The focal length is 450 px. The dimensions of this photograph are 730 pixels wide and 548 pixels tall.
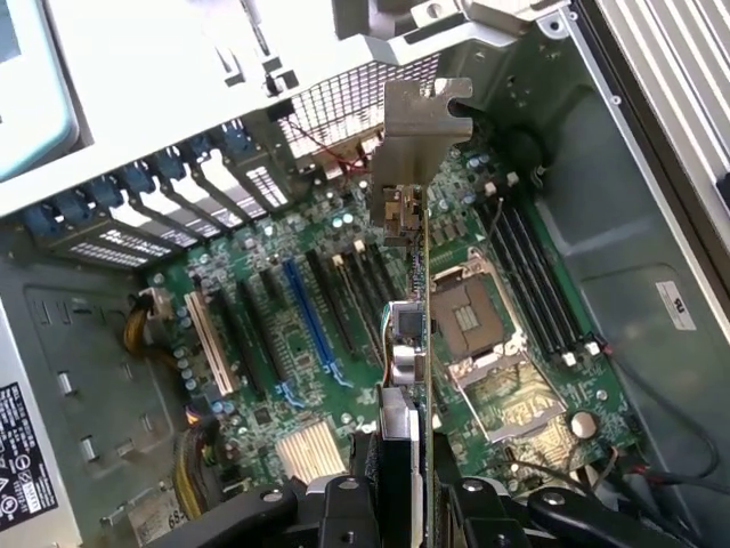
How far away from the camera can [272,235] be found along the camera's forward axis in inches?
14.83

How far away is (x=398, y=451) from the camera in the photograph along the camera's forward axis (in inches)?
4.66

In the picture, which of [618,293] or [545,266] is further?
[545,266]

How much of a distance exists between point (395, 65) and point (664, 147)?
0.472 ft

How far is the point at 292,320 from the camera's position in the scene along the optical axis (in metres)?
0.368

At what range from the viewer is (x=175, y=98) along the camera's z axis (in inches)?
16.03

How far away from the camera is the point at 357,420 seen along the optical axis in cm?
35.8

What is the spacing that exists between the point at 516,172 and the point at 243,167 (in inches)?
8.93

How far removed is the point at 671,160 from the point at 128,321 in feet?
1.100

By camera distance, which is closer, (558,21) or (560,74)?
(558,21)

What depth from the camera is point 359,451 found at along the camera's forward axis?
0.120 meters

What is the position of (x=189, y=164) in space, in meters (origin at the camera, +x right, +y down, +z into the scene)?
(-0.105, -0.069, 0.269)

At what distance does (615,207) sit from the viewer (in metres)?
0.262

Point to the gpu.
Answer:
(402, 331)

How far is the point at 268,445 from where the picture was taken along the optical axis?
358 mm

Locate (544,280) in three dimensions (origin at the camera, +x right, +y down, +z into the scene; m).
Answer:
(0.147, 0.001, 0.363)

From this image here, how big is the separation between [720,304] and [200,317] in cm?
33.6

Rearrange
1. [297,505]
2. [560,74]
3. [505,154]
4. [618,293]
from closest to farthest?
1. [297,505]
2. [560,74]
3. [618,293]
4. [505,154]
